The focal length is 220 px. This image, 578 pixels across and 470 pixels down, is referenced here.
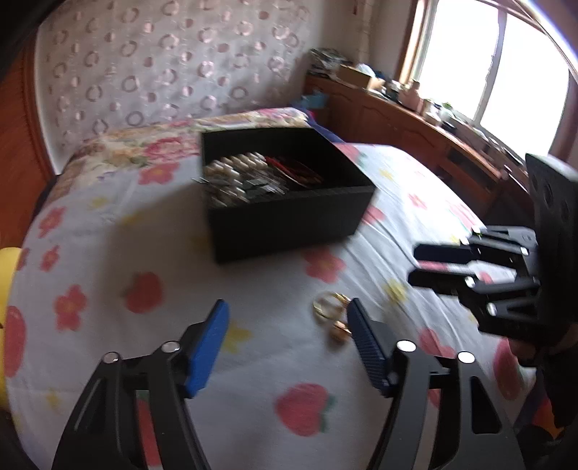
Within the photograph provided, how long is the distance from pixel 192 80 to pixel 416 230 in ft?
6.46

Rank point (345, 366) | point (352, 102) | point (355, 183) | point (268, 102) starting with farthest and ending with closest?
point (268, 102)
point (352, 102)
point (355, 183)
point (345, 366)

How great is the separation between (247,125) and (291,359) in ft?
3.85

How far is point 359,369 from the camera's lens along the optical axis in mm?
125

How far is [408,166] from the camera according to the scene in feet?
1.16

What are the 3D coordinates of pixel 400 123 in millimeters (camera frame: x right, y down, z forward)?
(732, -803, 1158)

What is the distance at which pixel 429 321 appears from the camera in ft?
0.51

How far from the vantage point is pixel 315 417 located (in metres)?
0.10

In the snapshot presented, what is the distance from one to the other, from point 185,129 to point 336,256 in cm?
114.0

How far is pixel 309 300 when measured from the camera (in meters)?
0.15

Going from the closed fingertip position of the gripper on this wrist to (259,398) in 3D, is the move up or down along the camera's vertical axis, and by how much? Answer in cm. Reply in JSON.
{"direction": "down", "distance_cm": 5.4}

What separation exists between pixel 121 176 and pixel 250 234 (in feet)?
0.73

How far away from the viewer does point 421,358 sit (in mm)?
63

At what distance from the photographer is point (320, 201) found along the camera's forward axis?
14.7 centimetres

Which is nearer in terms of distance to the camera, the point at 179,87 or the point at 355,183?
the point at 355,183

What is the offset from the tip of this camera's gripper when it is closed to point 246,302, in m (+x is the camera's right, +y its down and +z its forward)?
(-0.028, 0.004, 0.017)

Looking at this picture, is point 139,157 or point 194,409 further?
point 139,157

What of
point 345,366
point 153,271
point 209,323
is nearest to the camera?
point 209,323

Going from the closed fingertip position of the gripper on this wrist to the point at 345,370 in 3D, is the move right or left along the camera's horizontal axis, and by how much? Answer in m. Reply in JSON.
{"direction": "right", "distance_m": 0.037}

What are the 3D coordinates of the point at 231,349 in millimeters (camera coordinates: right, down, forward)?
(-35, 64, 124)

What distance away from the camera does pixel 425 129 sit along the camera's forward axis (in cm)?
102.1

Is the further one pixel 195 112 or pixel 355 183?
pixel 195 112

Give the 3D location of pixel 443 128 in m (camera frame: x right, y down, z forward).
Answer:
(1.063, -0.803, 1.090)

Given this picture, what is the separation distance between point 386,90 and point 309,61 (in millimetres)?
817

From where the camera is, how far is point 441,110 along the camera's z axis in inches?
42.62

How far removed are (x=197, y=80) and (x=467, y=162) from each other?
2.04 meters

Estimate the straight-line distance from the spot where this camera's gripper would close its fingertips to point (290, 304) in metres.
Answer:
0.02
